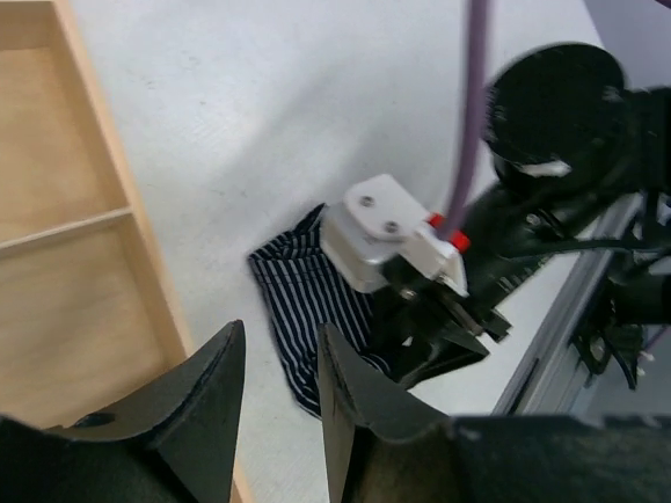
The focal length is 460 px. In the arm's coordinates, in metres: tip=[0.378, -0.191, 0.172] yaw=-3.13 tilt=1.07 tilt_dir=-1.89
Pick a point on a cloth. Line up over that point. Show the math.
Cloth: pixel (306, 294)
Where the gripper would land: (187, 324)
Gap right in the picture: about 0.101 m
Gap up in the picture: about 0.022 m
Picture right, in the arm's axes = (cos(yaw), sin(yaw)) = (cos(-3.13), sin(-3.13)) = (-1.000, -0.012)
Picture up, in the arm's axes = (-sin(yaw), cos(yaw)) = (0.012, -1.000)
Move = gap right * picture right + gap up * picture up = 0.101 * (-1.000, -0.012) + 0.022 * (0.012, -1.000) = (-0.101, -0.023) m
Target = tip + move = (0.378, -0.191) + (-0.101, -0.023) = (0.277, -0.214) m
Length of the move = sqrt((-0.101)^2 + (-0.023)^2) = 0.104 m
Lined up before the move (within 0.02 m)? 0.104 >= 0.02, so no
